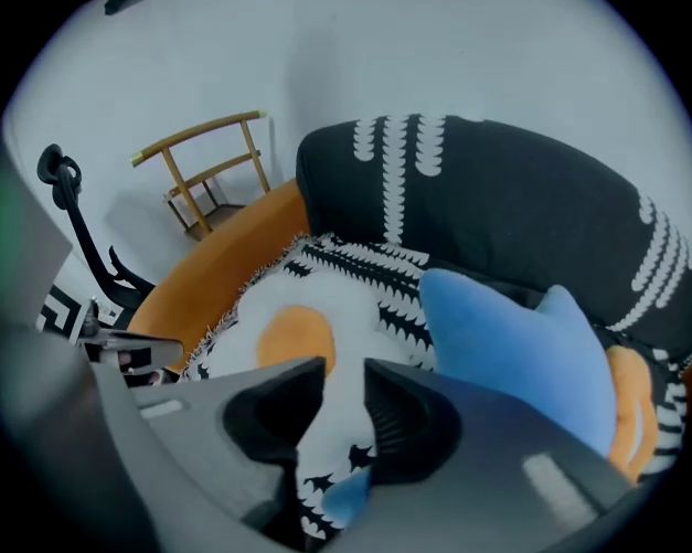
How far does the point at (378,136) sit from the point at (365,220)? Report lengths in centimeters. 18.1 cm
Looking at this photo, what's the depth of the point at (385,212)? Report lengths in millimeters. 342 mm
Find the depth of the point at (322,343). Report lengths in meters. 0.214 m
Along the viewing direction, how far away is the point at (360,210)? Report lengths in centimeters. 37.2 cm
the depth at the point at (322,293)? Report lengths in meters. 0.264 m
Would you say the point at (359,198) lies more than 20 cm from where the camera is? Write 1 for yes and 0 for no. 1
